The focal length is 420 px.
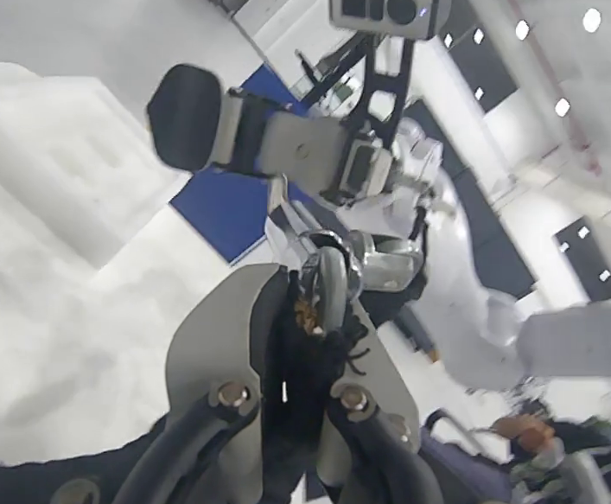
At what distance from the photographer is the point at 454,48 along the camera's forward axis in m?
7.233

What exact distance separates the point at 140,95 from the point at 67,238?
2.823 m

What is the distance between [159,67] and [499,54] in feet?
19.486

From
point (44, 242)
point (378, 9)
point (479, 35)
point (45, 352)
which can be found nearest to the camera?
point (378, 9)

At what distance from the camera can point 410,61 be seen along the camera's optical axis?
0.951ft

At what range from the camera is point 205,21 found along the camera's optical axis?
6.015 meters

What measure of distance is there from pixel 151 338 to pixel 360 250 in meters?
0.349

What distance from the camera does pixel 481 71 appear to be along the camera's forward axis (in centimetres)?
734.4

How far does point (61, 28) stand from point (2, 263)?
2.832 m

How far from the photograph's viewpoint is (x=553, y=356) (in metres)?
0.485

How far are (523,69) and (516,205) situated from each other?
7.135 ft

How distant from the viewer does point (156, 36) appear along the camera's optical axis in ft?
13.767

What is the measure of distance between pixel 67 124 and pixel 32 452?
38.4 cm

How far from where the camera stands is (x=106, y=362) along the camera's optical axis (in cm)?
33.9

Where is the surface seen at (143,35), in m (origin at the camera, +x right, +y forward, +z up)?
(-1.477, 3.822, 1.974)

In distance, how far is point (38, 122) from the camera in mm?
427

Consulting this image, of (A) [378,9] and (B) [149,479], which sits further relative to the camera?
(A) [378,9]

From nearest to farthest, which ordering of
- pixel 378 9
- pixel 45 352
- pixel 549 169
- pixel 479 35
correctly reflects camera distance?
pixel 378 9, pixel 45 352, pixel 479 35, pixel 549 169

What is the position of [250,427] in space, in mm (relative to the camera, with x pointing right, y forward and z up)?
(-11, 81, -36)

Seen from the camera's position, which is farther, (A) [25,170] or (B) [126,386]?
(A) [25,170]

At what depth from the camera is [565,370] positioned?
48.3cm

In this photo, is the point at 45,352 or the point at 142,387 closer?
the point at 45,352

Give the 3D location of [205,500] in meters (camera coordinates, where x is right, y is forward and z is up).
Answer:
(-0.020, 0.076, -0.050)
